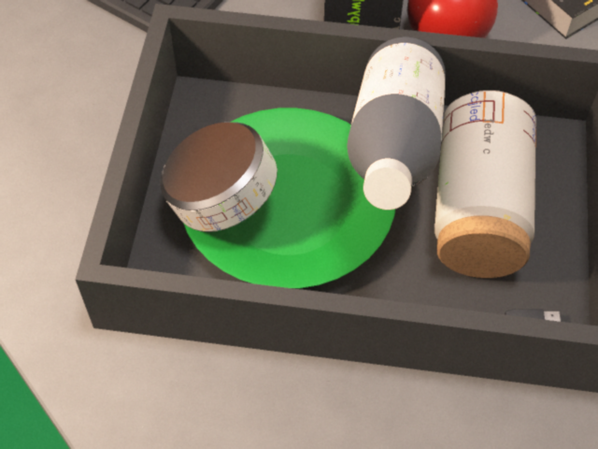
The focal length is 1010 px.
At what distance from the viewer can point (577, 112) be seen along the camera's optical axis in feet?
2.770

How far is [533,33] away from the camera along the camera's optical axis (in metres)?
0.908

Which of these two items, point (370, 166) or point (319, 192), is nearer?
point (370, 166)

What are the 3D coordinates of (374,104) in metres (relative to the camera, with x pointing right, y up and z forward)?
(0.051, 0.082, 0.688)

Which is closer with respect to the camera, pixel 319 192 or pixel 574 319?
pixel 574 319

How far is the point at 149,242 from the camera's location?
2.579ft

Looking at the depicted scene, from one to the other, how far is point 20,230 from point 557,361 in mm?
421

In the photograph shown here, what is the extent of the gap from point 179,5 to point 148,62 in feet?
0.433

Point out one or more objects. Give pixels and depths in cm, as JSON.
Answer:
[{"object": "bottle", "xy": [398, 121], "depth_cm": 66.9}, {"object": "plate", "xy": [301, 209], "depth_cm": 79.8}]

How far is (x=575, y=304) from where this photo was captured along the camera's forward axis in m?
0.759

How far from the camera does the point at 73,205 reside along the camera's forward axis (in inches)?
31.80

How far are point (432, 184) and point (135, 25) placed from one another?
1.010 ft

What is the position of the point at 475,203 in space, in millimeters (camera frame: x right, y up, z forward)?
(127, 15, 722)

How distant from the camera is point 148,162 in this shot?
2.635 feet

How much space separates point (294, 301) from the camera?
2.224 ft

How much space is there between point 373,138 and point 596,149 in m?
0.228

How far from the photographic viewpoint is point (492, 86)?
2.727ft

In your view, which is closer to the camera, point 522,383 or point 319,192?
point 522,383
